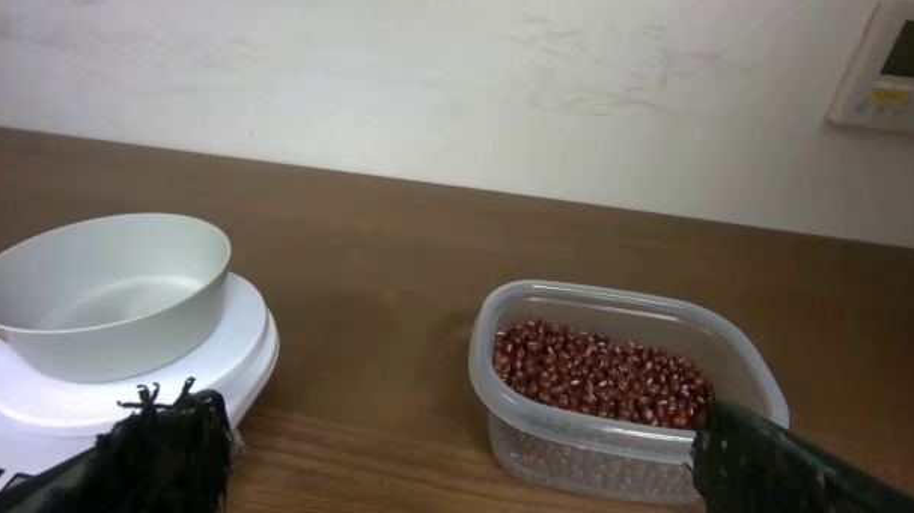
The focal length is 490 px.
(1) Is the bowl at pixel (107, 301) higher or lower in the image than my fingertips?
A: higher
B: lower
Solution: A: higher
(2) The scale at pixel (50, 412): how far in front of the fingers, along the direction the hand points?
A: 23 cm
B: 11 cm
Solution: B: 11 cm
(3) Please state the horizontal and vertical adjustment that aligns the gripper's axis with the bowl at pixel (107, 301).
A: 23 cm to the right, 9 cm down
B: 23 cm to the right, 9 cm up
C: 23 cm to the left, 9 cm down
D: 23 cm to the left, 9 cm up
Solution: C: 23 cm to the left, 9 cm down
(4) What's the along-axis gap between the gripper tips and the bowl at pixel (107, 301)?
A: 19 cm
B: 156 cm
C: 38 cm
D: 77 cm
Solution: A: 19 cm
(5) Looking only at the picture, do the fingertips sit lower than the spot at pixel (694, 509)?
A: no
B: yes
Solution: A: no
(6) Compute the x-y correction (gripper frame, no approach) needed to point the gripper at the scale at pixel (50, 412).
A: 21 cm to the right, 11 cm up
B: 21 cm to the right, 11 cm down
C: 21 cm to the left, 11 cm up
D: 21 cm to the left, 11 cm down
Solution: D: 21 cm to the left, 11 cm down
